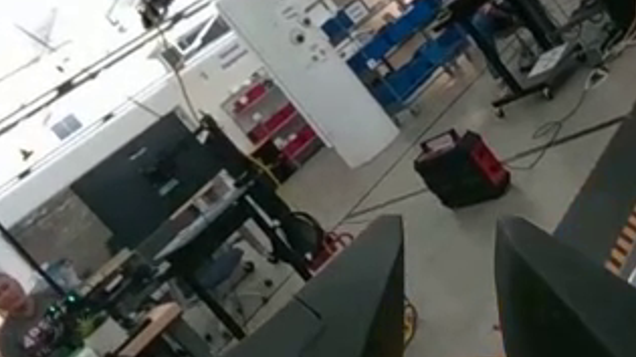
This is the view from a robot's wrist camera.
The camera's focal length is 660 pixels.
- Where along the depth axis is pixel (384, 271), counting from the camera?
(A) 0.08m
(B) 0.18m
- A
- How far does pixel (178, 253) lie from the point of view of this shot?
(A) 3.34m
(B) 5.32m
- A
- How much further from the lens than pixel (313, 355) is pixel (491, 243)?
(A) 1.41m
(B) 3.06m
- B
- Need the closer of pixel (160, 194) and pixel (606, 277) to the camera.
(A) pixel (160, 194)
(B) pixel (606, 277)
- B
